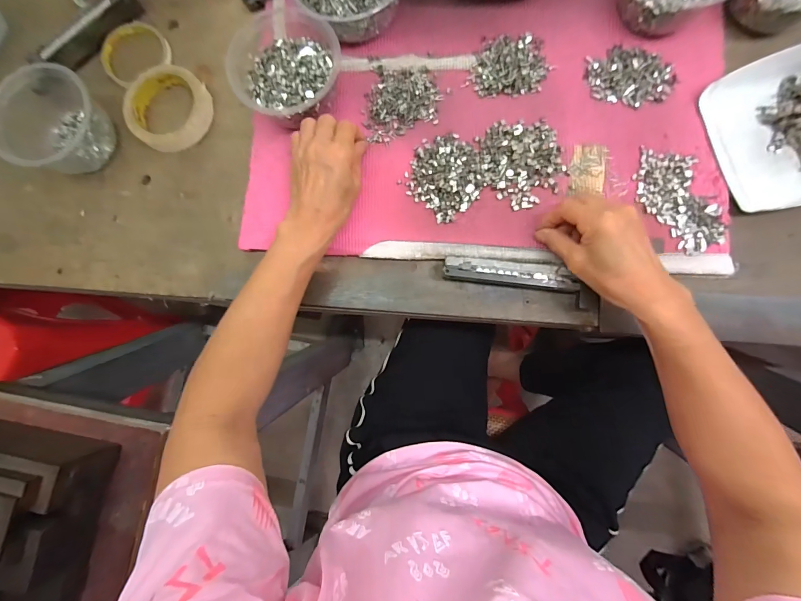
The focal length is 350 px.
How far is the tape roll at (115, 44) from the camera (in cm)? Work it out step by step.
Endpoints: (104, 70), (164, 36)
Physical size ≈ 8.7 cm
Size in the image = √((164 - 104)² + (70 - 36)²) = 69 px
Distance = focal length · physical size / size in the image = 350 · 8.7 / 69 = 44.1 cm
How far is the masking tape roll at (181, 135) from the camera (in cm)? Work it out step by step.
Endpoints: (122, 109), (214, 109)
Physical size ≈ 11.0 cm
Size in the image = 214 - 122 = 92 px
Distance = focal length · physical size / size in the image = 350 · 11.0 / 92 = 41.8 cm
